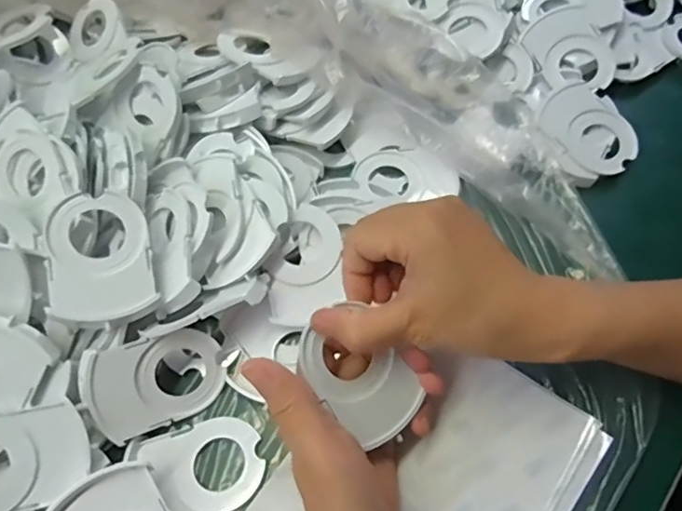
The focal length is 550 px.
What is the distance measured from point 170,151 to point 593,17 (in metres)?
0.336

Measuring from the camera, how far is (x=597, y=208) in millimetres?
387

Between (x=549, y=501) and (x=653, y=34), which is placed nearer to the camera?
(x=549, y=501)

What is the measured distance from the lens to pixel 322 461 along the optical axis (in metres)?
0.248

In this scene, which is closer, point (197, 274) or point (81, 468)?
point (81, 468)

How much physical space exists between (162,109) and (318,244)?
0.144 metres

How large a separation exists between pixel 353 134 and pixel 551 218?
0.527 feet

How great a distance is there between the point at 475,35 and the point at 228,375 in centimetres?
30.8

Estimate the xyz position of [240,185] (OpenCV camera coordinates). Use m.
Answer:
(-0.065, -0.046, 0.366)

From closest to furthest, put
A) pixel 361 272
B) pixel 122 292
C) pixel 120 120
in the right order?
1. pixel 361 272
2. pixel 122 292
3. pixel 120 120

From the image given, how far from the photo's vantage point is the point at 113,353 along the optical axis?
323 millimetres

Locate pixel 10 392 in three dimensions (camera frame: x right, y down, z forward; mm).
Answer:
(-181, 75, 313)

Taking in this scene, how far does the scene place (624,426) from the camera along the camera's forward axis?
12.16 inches

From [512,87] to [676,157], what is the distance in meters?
0.132

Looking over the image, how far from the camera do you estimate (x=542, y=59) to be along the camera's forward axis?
0.424 m

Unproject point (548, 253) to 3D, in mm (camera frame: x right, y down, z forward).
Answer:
(140, -1, 364)

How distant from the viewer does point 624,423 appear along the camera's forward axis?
310 mm

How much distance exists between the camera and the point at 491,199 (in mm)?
383

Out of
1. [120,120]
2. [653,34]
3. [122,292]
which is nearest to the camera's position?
[122,292]

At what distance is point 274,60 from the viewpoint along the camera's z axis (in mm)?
426

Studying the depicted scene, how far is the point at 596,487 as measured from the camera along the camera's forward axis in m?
0.298

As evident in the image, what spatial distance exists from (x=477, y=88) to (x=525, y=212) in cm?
11.0

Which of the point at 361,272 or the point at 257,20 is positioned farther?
the point at 257,20
